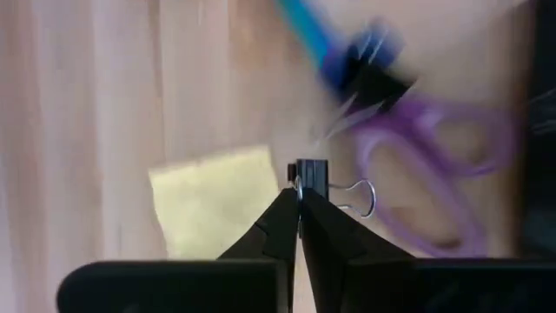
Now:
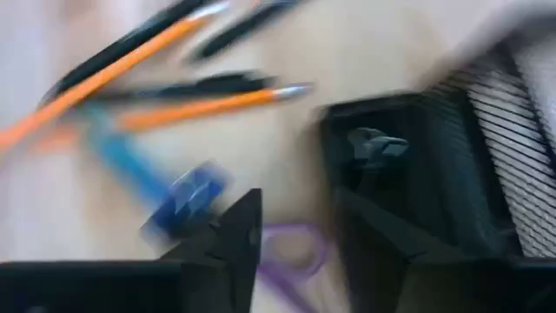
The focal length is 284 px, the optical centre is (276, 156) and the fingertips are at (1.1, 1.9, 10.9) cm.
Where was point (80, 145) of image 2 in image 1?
out of view
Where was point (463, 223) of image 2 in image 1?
out of view
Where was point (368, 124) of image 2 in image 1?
out of view
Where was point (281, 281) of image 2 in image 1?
[443, 169]
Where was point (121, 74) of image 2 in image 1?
out of view
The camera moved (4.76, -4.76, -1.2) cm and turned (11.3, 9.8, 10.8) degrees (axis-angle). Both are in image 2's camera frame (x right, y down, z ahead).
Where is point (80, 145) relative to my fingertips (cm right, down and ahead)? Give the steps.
In image 1: out of view, so can't triangulate
Estimated depth ~ 18.4 cm
Right of the camera ~ -12.9 cm
Down from the camera ~ -0.7 cm
Offset = (right, down, depth) - fingertips = (-12.9, -0.7, 18.4) - (1.1, 1.9, 10.9) = (-14.0, -2.6, 7.5) cm
If I closed now, would that point be between the fingertips? no
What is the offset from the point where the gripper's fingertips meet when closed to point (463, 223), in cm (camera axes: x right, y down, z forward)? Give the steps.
In image 1: out of view, so can't triangulate
Estimated depth ~ 14.8 cm
Right of the camera ~ 9.9 cm
Down from the camera ~ 3.6 cm
Offset = (right, down, depth) - fingertips = (9.9, 3.6, 14.8) - (1.1, 1.9, 10.9) = (8.8, 1.7, 3.9) cm
If I closed now, would that point be between the fingertips? no
